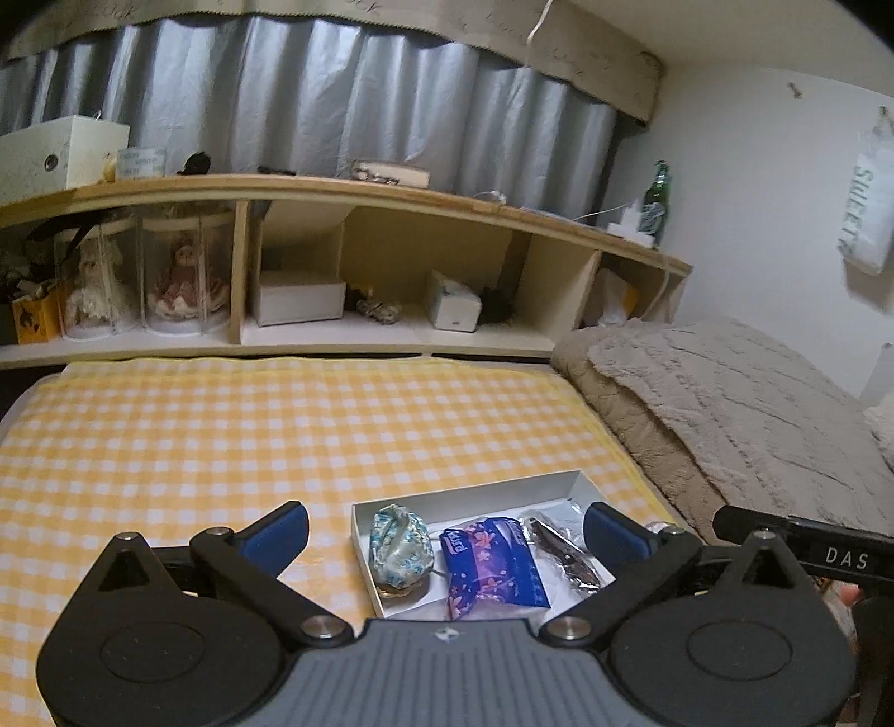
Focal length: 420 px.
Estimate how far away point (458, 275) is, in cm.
98.9
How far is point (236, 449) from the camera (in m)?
0.487
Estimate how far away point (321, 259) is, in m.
0.779
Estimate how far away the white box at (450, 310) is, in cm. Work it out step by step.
Real span: about 10.4 cm
Edge pixels: (447, 330), (456, 282)
Span in the image = sqrt((456 - 447)^2 + (330 - 282)^2) = 49 px
Depth = focal length * real span / span in the image = 420 * 10.4 / 49 = 89.1 cm
